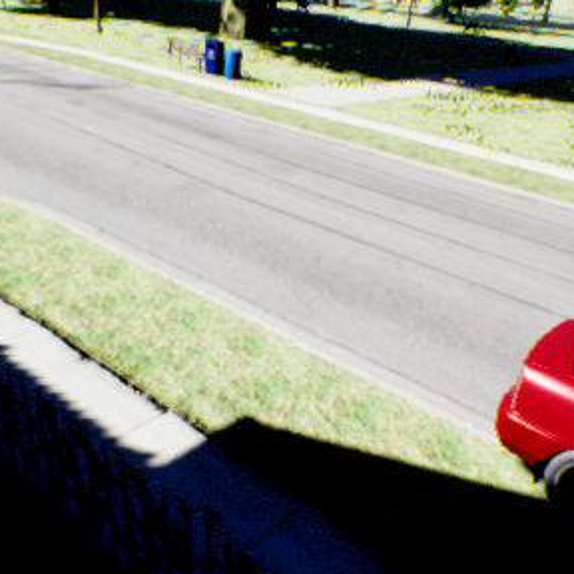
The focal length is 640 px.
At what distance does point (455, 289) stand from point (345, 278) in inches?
65.8

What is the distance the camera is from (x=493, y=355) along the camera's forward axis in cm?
795

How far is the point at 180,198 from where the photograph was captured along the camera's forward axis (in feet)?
41.0

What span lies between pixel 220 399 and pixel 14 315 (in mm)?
2983

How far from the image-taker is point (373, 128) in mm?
19301

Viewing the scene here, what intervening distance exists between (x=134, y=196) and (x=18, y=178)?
2335 mm

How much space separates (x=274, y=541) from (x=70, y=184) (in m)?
9.61

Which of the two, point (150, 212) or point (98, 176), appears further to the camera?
point (98, 176)

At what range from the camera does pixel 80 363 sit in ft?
22.8

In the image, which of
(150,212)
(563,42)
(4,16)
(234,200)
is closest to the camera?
(150,212)

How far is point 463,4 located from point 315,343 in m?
70.6

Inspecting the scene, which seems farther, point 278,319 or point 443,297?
point 443,297

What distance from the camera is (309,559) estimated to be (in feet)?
15.5

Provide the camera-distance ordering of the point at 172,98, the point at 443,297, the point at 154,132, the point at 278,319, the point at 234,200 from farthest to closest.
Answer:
the point at 172,98 → the point at 154,132 → the point at 234,200 → the point at 443,297 → the point at 278,319

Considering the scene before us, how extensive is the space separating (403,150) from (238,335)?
428 inches

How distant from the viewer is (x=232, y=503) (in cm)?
520

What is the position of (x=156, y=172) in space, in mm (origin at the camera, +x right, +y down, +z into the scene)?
(-2733, -2352, 13843)

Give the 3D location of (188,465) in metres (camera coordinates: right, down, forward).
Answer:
(-0.88, 1.61, 5.59)

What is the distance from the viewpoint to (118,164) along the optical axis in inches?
555

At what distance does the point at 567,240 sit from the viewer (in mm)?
12097

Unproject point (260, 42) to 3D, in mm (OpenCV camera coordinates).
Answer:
(-1497, -13979, 38715)

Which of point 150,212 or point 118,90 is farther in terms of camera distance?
point 118,90

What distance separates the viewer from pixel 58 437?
4.49 meters
